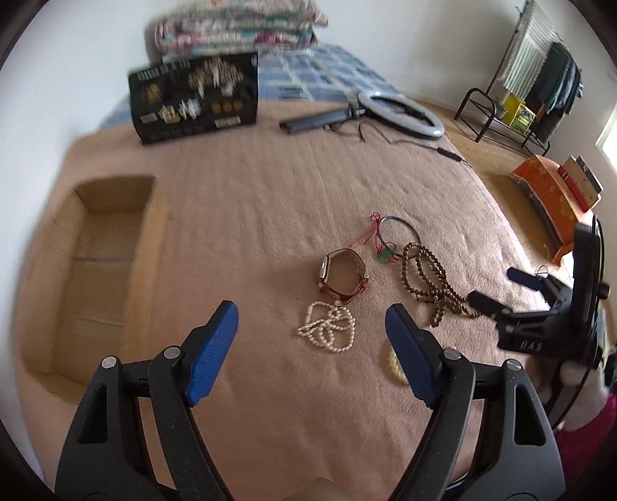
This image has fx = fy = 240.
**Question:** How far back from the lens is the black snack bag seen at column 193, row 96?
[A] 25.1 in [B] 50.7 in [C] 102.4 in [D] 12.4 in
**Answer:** D

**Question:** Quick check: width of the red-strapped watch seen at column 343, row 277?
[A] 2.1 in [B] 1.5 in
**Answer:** A

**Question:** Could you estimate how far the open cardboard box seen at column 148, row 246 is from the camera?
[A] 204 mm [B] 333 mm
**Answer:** A

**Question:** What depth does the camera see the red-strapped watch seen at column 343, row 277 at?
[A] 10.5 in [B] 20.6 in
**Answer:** A

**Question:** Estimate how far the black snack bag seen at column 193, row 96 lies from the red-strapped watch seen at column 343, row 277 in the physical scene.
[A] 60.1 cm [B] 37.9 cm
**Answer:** B

